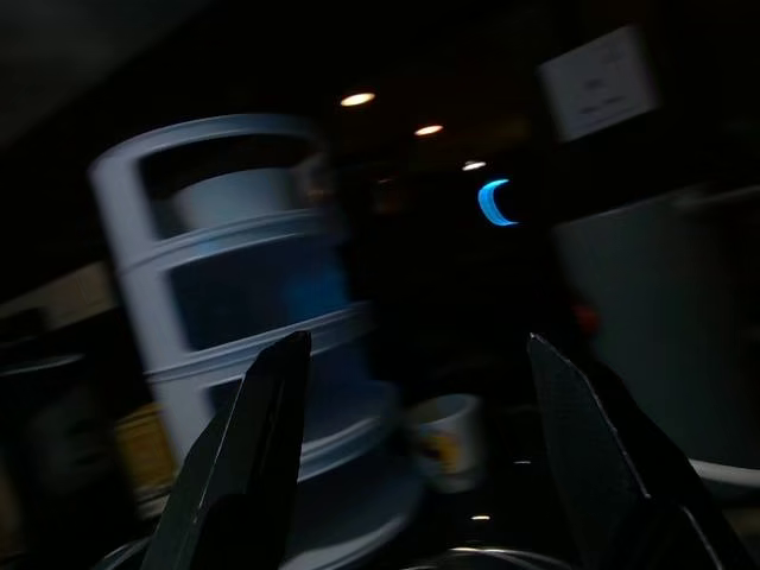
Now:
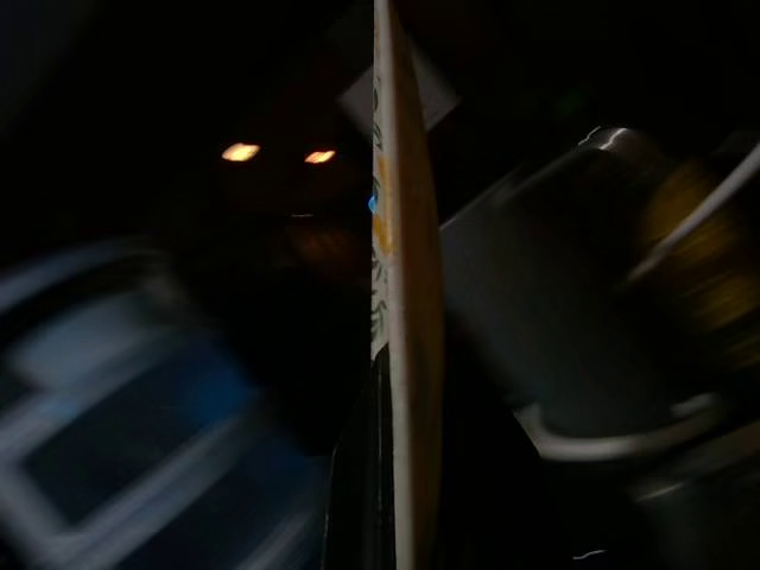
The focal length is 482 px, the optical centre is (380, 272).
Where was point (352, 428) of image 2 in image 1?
on the gripper
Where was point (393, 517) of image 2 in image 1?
on the gripper
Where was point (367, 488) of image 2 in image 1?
on the gripper
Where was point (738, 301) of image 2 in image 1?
out of view
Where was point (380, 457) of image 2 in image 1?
on the gripper
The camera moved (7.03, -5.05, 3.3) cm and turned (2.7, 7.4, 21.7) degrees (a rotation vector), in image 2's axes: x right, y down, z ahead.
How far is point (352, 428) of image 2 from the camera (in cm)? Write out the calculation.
In image 1: it moves with the camera, so can't triangulate
Depth ≈ 7.1 cm
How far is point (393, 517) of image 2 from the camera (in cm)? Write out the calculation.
In image 1: it moves with the camera, so can't triangulate
Depth ≈ 6.0 cm
